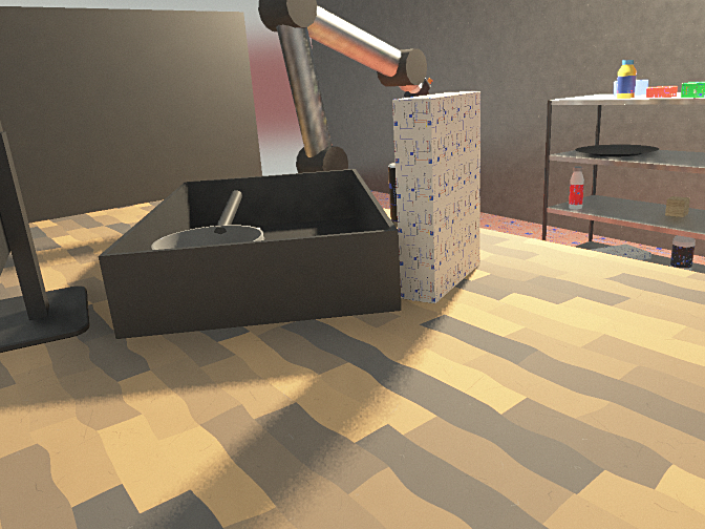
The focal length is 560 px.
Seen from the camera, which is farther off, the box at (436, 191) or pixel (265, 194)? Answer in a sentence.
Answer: Pixel (265, 194) is further away.
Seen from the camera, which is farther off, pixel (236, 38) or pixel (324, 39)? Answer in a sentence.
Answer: Pixel (236, 38) is further away.
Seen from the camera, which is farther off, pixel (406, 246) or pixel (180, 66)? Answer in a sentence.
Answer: Pixel (180, 66) is further away.
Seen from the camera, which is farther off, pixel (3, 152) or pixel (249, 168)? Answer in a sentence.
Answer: Pixel (249, 168) is further away.
